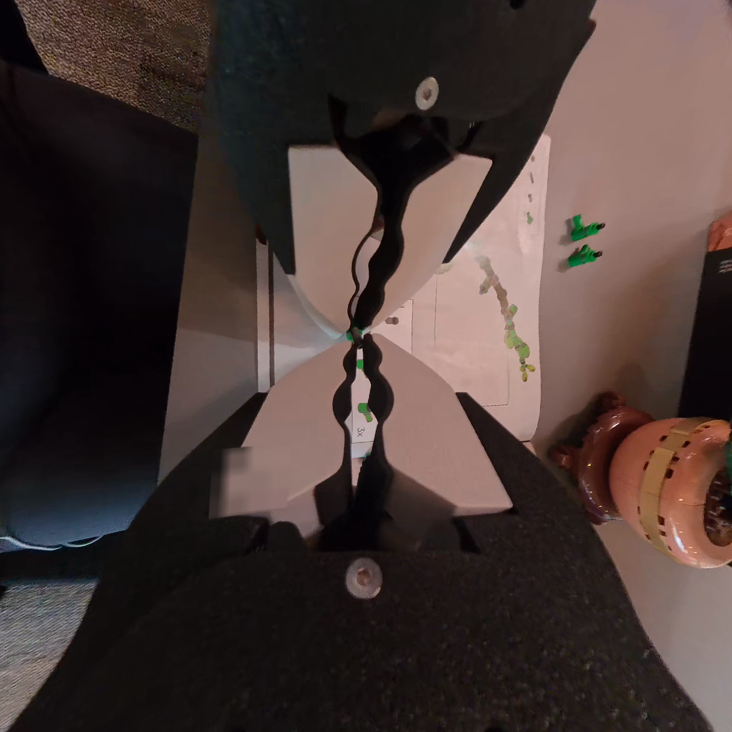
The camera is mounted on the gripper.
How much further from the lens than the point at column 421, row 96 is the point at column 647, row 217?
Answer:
15.7 centimeters.
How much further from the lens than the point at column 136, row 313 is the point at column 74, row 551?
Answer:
8.3 centimeters.
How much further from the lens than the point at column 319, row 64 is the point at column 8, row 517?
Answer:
16.1 centimeters.
